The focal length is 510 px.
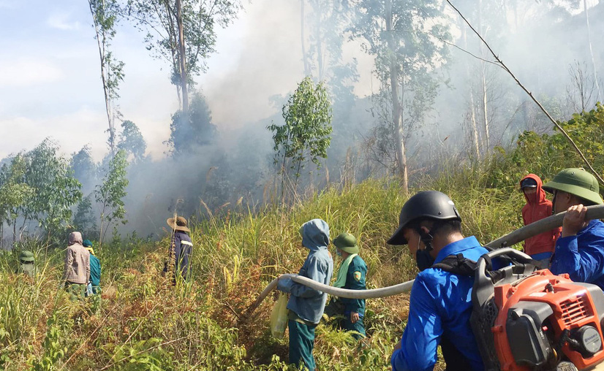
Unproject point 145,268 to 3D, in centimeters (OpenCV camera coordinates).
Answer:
(-173, 92, 583)

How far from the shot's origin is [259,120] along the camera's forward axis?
28.7 metres

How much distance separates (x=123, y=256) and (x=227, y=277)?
685 cm

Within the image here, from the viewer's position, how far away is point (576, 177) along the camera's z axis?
2.69 m

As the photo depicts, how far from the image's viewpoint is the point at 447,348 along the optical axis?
1.76 meters

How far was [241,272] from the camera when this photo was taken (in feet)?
19.5

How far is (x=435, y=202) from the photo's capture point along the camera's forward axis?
1.95 metres

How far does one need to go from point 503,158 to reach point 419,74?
1250 cm

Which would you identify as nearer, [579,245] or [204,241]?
[579,245]

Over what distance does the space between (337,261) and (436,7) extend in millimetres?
15924

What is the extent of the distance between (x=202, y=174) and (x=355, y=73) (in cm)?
964

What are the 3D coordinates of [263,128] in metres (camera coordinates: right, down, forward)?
(-2.06, -3.12, 28.25)

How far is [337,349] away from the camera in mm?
4306

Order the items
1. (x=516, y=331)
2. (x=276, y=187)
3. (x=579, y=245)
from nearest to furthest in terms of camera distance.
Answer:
(x=516, y=331) < (x=579, y=245) < (x=276, y=187)

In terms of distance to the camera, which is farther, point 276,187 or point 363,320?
point 276,187

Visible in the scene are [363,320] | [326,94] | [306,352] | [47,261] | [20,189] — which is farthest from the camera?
[20,189]

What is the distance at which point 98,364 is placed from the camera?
12.1 feet

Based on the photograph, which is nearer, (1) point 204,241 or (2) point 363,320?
(2) point 363,320

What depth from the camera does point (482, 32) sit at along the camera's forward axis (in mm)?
20174

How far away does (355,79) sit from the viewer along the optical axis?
27358mm

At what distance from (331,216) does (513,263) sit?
5.35 meters

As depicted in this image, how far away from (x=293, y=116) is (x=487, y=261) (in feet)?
27.7

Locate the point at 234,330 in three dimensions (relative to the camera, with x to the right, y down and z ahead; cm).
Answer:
(-59, 127, 454)
